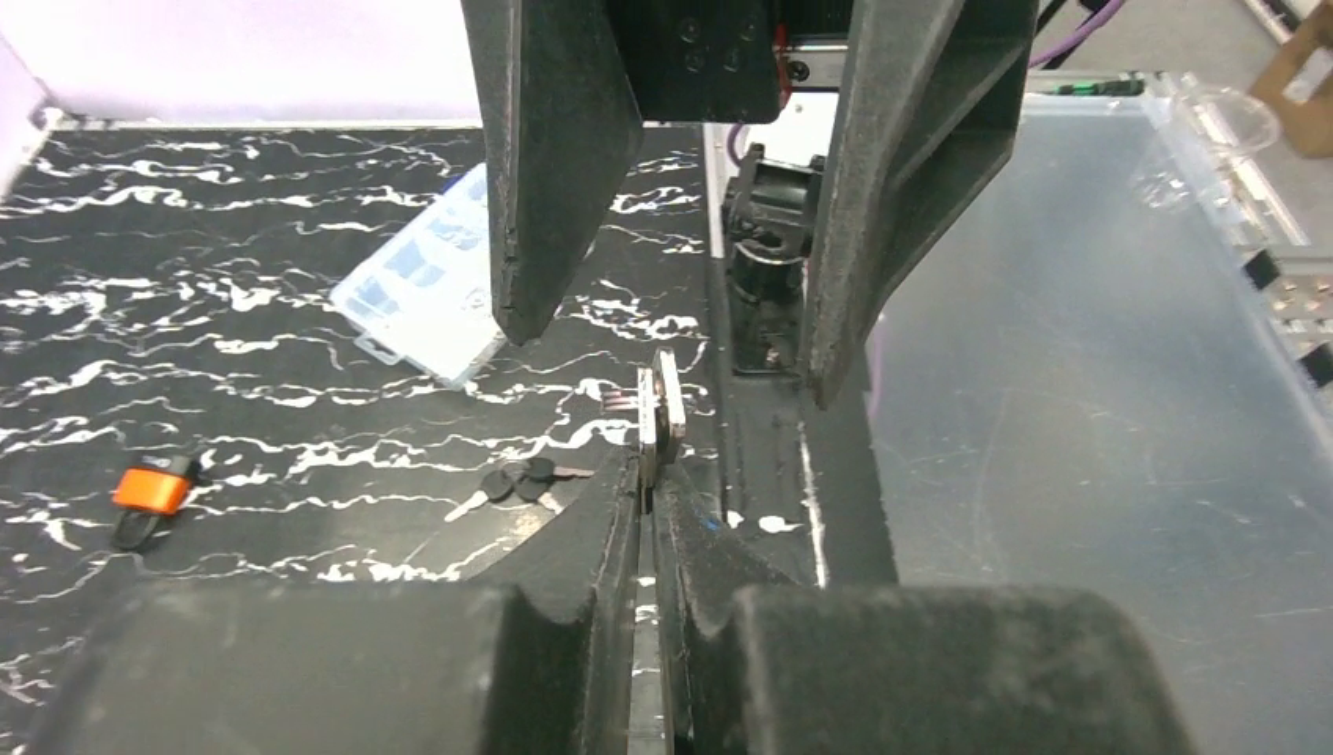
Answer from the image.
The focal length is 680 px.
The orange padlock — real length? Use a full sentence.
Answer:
End to end, the orange padlock spans about 7.3 centimeters.
